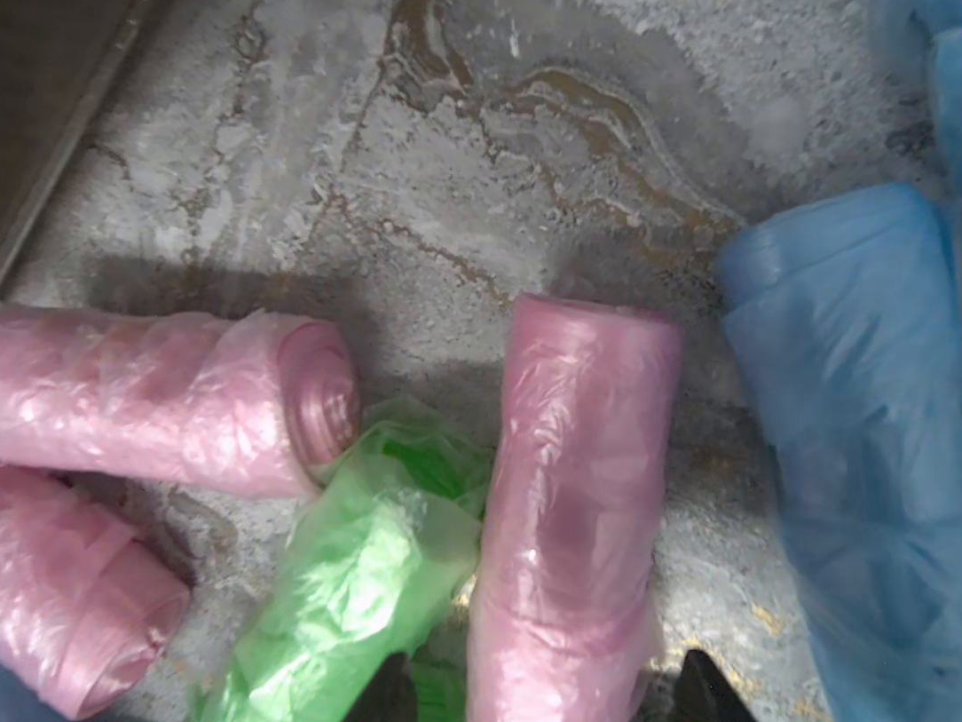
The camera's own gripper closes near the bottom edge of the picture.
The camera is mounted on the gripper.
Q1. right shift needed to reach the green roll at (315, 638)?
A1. Nope.

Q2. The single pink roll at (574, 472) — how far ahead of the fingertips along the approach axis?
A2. Approximately 4 cm.

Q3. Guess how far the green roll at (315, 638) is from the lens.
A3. Approximately 14 cm.

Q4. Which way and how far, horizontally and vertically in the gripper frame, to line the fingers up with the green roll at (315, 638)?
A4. Left: 5 cm, then down: 3 cm.

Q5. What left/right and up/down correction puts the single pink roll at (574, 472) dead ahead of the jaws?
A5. Right: 0 cm, then up: 1 cm.

